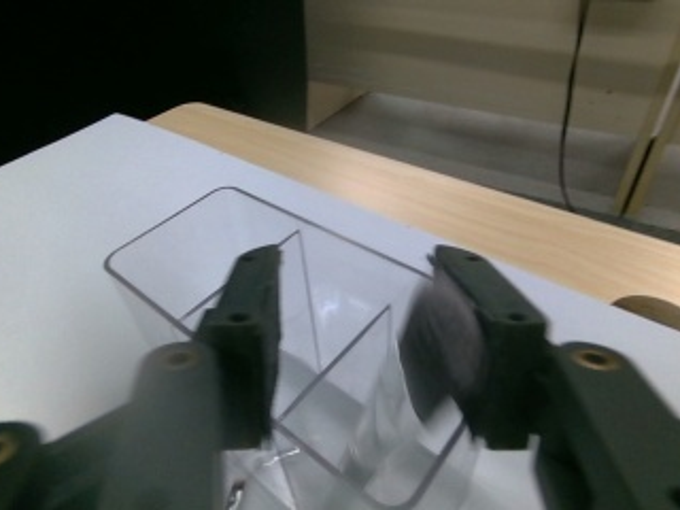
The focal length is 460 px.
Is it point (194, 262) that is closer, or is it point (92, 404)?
point (194, 262)

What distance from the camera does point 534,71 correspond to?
1.236 meters

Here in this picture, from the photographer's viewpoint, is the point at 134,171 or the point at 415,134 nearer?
the point at 134,171

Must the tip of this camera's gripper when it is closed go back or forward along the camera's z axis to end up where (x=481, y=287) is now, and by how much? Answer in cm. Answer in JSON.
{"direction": "back", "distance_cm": 2.6}

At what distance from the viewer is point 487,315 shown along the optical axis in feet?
0.253

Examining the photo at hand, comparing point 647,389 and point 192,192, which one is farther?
point 192,192

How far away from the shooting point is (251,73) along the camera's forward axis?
1101 mm

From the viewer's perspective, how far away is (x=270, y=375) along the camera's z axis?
84mm

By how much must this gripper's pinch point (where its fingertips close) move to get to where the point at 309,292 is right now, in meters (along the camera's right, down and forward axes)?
(-0.016, 0.009, 0.080)

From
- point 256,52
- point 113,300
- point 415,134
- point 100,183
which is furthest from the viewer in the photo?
point 415,134

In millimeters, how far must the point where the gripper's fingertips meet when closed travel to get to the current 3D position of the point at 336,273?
60

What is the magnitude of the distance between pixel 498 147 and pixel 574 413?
1704 millimetres

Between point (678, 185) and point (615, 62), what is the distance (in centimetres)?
48.3

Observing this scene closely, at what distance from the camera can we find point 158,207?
0.362 m

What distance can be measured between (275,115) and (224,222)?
1104mm

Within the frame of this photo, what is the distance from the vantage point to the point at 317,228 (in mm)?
165

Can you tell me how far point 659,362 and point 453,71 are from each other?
1.280 m

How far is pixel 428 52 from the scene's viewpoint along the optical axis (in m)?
1.362

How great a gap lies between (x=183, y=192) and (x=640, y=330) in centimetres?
32.6

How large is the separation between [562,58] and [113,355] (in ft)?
4.205

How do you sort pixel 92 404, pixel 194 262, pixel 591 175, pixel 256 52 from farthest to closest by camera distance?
pixel 591 175 → pixel 256 52 → pixel 92 404 → pixel 194 262

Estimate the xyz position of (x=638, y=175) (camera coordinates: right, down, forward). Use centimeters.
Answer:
(80.2, -21.5, 127.8)

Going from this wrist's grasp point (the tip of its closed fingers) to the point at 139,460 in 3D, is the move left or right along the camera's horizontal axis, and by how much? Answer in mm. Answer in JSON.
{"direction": "left", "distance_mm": 25}

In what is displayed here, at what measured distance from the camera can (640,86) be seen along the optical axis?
3.747 feet

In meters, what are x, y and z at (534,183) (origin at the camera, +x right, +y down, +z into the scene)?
(0.611, -0.225, 1.486)

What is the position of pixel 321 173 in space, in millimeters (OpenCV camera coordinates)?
(-17, -75, 426)

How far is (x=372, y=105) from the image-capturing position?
201.9 cm
